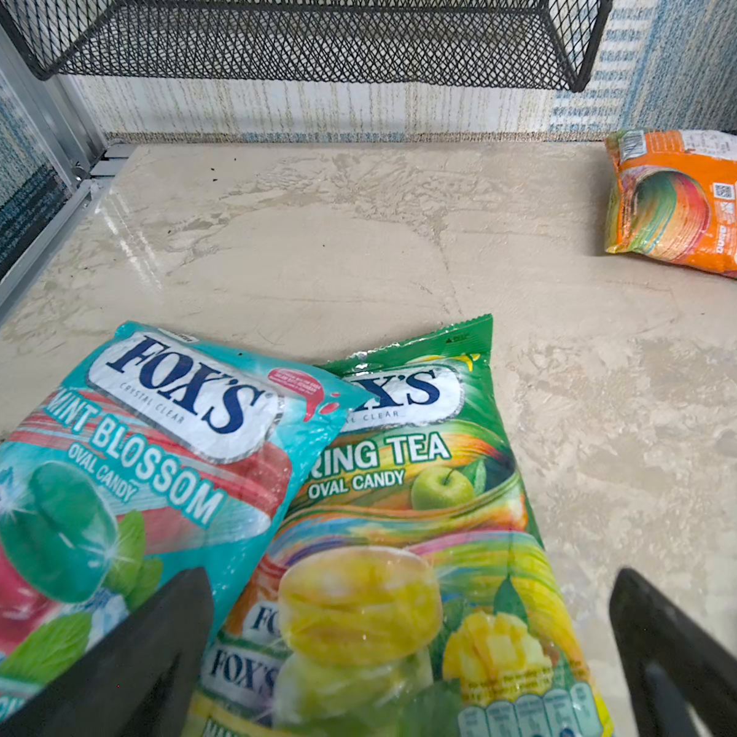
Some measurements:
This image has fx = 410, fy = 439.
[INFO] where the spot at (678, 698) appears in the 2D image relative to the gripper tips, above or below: Below
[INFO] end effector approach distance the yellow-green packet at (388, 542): 0.037 m
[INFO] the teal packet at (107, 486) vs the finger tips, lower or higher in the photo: Higher
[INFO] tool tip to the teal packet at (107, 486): 0.109 m
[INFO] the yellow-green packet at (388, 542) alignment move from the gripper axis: Left: 0.005 m, down: 0.028 m
